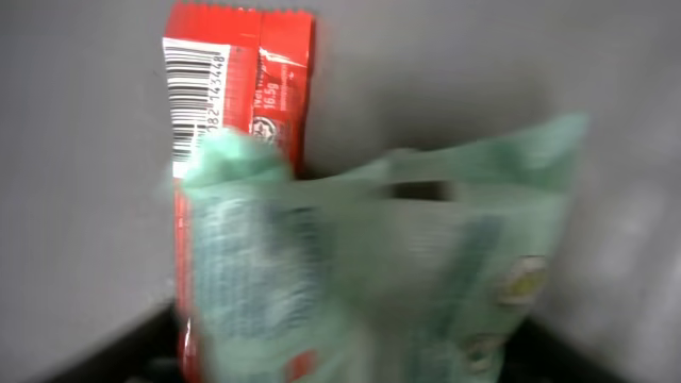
- Would you say the spot at (x=491, y=16) sits under 230 mm away from the camera? Write 1 for yes and 0 for no.
- 1
- Range to the spot at (x=441, y=43) in millimetres?
- about 106 mm
- Compute the depth of the spot at (x=233, y=45) in camera coordinates. I need it in millimetres.
- about 100 mm
- is the spot at (x=200, y=316) further away than 50 mm from cam
Write 1 for yes and 0 for no.
- 1
- What distance separates the spot at (x=631, y=52) from the camera in millimetres?
- about 105 mm
- Camera-to-spot at (x=231, y=52) range in millimetres?
- about 99 mm
- Between the spot at (x=631, y=52) and the spot at (x=200, y=316), what's the distance in millimetres?
- about 140 mm
